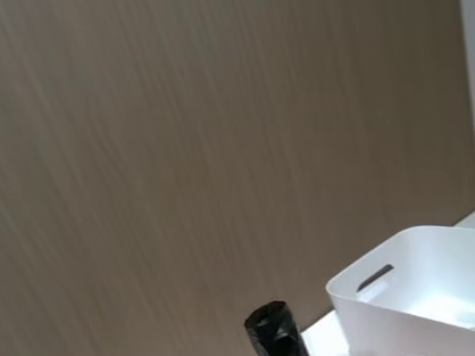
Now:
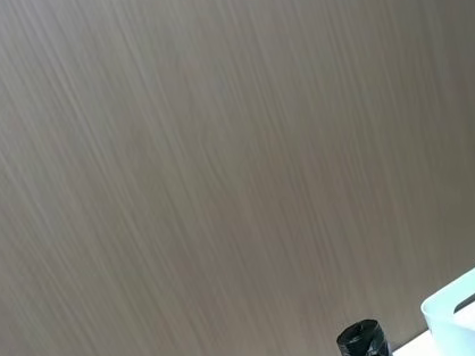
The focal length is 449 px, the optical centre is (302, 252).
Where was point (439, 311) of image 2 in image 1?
[343, 290]
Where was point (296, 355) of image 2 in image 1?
[199, 343]
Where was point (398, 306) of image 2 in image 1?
[302, 287]
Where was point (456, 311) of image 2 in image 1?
[359, 289]
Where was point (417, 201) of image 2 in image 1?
[319, 182]
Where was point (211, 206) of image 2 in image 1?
[100, 185]
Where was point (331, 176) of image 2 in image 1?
[232, 155]
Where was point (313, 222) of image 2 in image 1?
[214, 203]
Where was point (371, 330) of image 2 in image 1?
[279, 312]
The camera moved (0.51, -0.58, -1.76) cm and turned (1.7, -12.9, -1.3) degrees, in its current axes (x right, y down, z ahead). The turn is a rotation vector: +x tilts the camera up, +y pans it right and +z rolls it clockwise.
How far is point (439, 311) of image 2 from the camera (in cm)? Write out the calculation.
Match in image 1: (343, 290)
Lens distortion: small
With the camera's turn undone = (343, 290) rotated by (-1.7, 12.9, 1.3) degrees = (448, 308)
Parallax in x = 448 - 439 = 9 px, too small to triangulate
Estimated depth ≈ 53.5 cm
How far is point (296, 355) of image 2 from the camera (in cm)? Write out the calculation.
Match in image 1: (199, 343)
Lens distortion: small
With the camera's turn undone = (199, 343) rotated by (-1.7, 12.9, 1.3) degrees = (299, 353)
Parallax in x = 299 - 296 = 3 px, too small to triangulate
Estimated depth ≈ 59.2 cm
